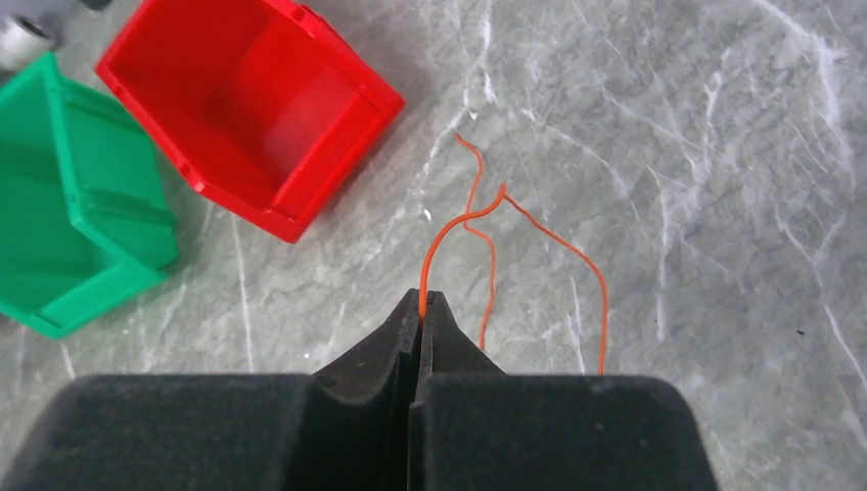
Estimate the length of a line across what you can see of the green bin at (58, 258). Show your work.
True size ≈ 17.8 cm
Opposite edges: (88, 88), (88, 321)
Apparent size = 321 - 88 = 233 px
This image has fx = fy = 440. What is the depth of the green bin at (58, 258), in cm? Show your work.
Depth = focal length * true size / apparent size = 440 * 17.8 / 233 = 33.6 cm
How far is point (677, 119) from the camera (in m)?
0.253
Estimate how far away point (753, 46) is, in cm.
24.5
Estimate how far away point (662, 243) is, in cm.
24.6
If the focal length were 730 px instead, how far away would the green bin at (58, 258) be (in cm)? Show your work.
Depth = focal length * true size / apparent size = 730 * 17.8 / 233 = 55.8 cm
